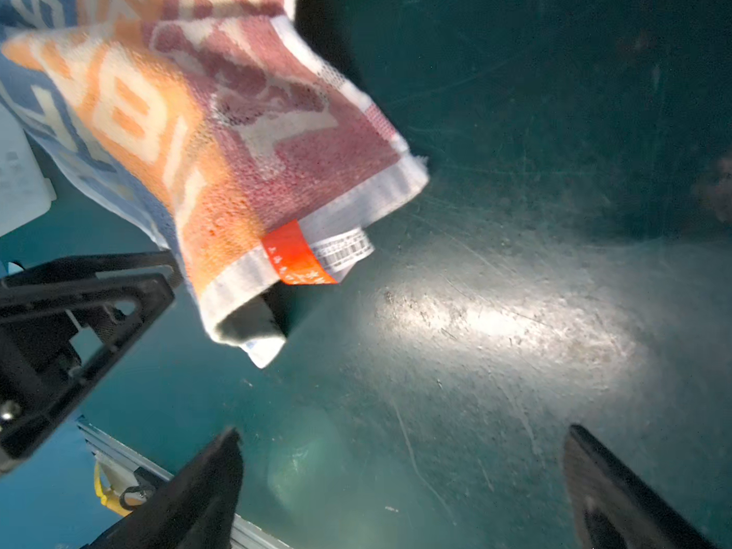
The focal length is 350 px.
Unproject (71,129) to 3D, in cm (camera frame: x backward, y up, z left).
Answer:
(-18.4, 6.9, 14.7)

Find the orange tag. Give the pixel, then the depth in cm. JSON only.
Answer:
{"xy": [294, 255], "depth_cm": 12.2}

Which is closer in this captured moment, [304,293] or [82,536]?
[304,293]

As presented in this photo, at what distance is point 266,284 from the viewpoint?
127mm

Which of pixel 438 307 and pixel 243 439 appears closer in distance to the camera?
pixel 438 307

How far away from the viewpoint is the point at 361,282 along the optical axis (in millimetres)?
188

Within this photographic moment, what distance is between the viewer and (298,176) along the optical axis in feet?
0.430

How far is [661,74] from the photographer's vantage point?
0.092m

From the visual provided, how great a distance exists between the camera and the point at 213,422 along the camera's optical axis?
1.194ft

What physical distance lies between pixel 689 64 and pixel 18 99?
291 millimetres

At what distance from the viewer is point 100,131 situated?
165 millimetres

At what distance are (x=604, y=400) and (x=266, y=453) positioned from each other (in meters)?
0.281

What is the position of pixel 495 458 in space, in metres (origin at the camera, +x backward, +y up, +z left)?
(-0.185, -0.090, -0.069)

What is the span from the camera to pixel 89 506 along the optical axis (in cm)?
74.7

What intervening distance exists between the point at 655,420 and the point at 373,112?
16.0 cm

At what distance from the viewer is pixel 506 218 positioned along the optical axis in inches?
5.24

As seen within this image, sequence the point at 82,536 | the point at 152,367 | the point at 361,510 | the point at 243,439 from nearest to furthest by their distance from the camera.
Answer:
the point at 361,510 < the point at 243,439 < the point at 152,367 < the point at 82,536

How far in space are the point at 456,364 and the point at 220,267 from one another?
0.380 ft
